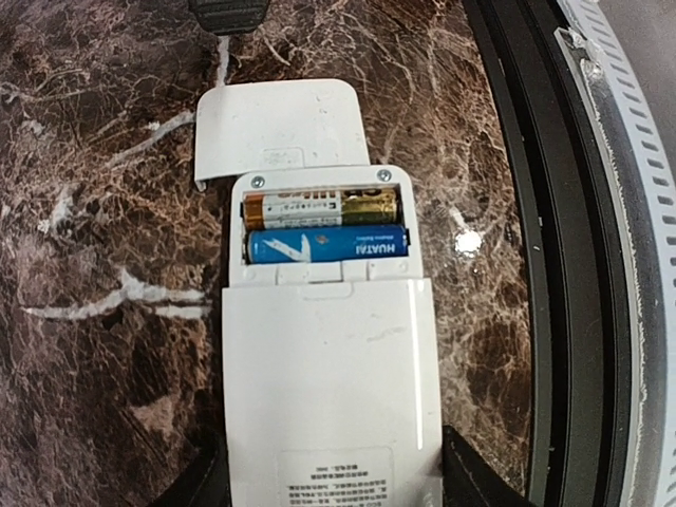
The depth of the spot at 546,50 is 14.8 centimeters.
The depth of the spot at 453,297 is 11.3 centimeters.
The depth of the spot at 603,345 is 11.4 centimeters.
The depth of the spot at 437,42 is 13.8 centimeters.
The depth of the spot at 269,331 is 8.7 centimeters.
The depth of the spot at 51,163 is 10.8 centimeters.
